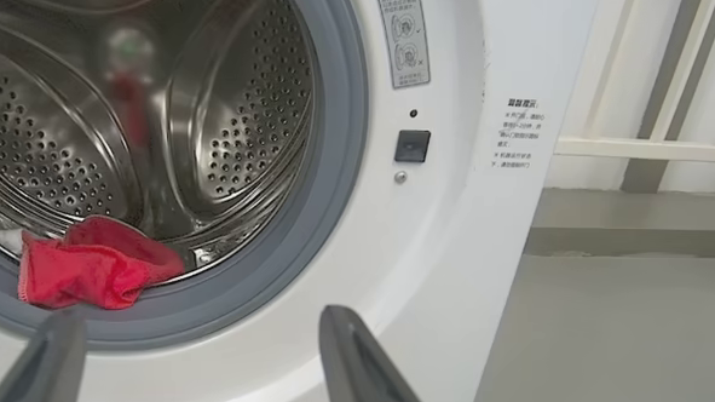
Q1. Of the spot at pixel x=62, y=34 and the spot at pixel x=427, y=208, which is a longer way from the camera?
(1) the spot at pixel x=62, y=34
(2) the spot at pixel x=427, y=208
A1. (1)

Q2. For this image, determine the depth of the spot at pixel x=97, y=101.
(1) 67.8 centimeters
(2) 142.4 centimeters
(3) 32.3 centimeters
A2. (1)

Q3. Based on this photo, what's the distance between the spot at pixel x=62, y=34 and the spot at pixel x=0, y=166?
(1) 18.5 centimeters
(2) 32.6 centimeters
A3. (1)

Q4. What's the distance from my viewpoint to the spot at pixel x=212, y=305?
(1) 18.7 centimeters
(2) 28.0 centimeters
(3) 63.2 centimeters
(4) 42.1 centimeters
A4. (4)

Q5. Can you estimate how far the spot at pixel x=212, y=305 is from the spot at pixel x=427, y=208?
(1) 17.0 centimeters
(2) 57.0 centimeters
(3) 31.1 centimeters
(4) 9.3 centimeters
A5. (1)

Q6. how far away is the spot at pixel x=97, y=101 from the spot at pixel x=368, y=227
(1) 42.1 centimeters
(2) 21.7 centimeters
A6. (1)

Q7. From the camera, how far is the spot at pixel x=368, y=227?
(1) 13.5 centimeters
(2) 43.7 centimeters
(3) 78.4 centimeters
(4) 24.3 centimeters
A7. (2)

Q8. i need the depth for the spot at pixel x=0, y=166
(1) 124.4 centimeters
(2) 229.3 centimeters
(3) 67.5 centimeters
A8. (3)

